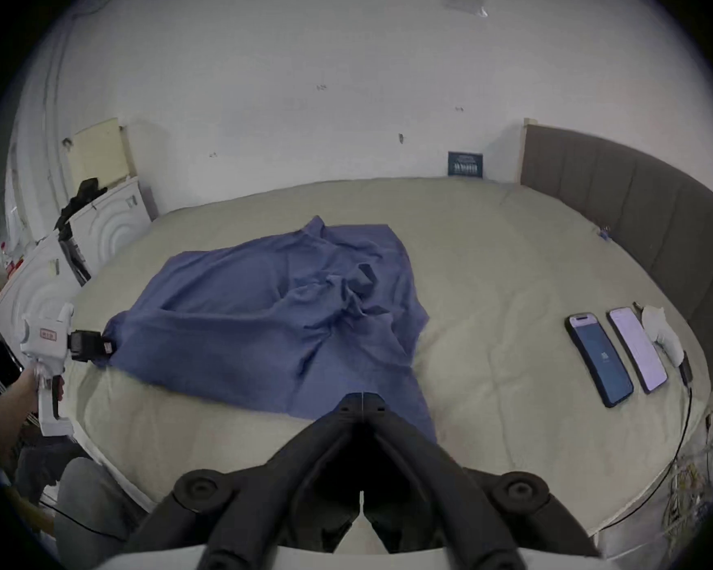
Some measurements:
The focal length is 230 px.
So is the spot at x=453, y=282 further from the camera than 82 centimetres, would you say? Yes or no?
no

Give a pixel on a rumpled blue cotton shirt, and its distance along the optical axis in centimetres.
x=269, y=318, 27.1 centimetres

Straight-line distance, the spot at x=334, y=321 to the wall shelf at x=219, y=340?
not found

